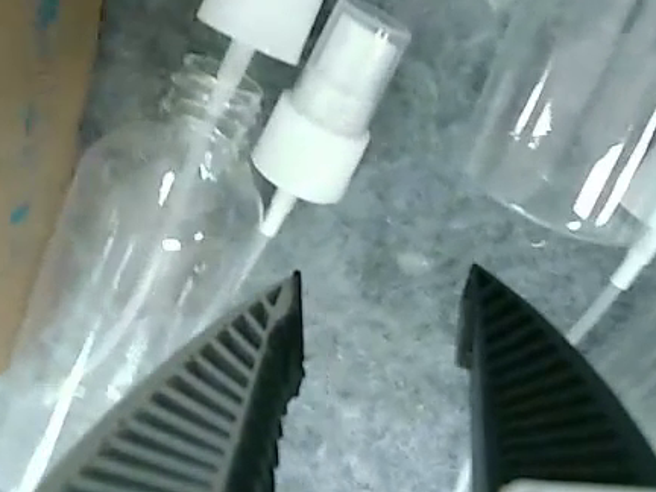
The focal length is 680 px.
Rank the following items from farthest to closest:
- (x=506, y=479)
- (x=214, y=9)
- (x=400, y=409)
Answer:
(x=400, y=409), (x=214, y=9), (x=506, y=479)

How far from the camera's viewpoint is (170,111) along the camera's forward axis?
0.17 meters

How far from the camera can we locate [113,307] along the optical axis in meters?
0.19

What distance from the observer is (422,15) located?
159 millimetres

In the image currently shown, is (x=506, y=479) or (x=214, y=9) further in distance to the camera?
(x=214, y=9)

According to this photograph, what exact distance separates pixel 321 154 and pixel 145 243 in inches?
2.07

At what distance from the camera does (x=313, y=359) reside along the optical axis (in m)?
0.20

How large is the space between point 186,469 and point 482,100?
4.45 inches

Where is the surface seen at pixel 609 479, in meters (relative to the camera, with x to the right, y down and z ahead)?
(0.034, 0.028, 0.083)

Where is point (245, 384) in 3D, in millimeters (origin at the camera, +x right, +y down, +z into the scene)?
(-13, 21, 106)

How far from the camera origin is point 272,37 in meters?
0.15

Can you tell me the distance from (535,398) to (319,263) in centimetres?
9.6

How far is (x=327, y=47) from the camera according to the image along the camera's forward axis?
161 millimetres

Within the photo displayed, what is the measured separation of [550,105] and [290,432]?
0.12 metres

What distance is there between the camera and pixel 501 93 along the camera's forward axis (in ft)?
0.53

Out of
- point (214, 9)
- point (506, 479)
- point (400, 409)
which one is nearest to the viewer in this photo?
point (506, 479)

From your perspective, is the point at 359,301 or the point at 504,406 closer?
the point at 504,406

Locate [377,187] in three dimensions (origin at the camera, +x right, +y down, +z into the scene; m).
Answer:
(0.013, -0.015, 0.178)

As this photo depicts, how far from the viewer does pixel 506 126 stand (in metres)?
0.16

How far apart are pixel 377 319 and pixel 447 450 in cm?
4.5

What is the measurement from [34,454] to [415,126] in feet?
0.51

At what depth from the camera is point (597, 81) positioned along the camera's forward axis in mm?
155

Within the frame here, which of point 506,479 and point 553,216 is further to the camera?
point 553,216
